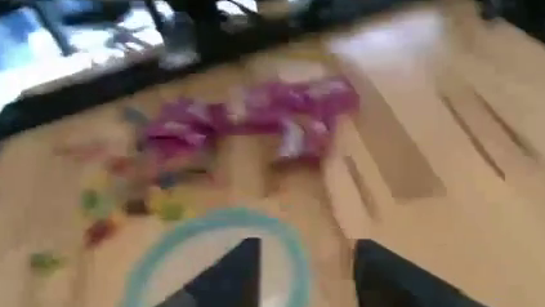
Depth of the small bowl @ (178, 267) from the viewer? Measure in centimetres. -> 33.3 centimetres.
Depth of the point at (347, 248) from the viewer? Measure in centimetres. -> 30.0 centimetres.
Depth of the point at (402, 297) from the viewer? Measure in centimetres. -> 8.1 centimetres.
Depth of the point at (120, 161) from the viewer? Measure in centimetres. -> 46.7 centimetres.
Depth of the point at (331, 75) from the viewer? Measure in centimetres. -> 47.1 centimetres.
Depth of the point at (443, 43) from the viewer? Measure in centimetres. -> 45.2 centimetres.
